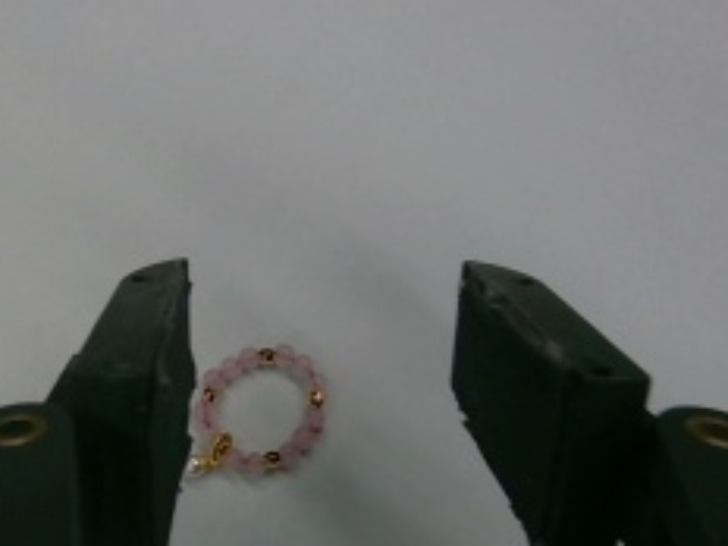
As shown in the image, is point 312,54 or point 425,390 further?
point 312,54

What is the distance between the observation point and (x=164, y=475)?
0.243ft

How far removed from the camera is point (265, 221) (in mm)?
159

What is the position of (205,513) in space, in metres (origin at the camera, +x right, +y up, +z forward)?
(-0.031, -0.047, 0.129)

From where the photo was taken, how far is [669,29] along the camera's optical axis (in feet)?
0.68

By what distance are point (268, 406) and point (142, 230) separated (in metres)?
0.05

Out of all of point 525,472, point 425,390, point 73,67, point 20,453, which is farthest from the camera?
point 73,67

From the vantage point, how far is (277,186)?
0.16 meters

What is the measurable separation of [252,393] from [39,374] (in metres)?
0.04

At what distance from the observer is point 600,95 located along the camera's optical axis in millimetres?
191

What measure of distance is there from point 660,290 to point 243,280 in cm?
9.6

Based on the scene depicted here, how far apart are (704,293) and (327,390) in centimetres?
9.1

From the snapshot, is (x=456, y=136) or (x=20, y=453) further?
(x=456, y=136)

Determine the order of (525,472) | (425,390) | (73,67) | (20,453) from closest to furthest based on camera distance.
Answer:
1. (20,453)
2. (525,472)
3. (425,390)
4. (73,67)

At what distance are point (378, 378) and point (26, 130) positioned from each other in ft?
0.34

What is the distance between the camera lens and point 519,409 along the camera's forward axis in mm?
84

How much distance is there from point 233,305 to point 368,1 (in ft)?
0.33

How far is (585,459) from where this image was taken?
0.08m

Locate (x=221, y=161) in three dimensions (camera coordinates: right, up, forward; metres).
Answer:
(-0.035, 0.027, 0.164)

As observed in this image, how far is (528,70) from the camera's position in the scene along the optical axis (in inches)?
7.52

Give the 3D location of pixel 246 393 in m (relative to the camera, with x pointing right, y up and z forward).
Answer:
(-0.025, -0.025, 0.141)

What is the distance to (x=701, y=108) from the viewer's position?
19.4cm

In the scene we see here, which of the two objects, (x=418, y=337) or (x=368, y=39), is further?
(x=368, y=39)
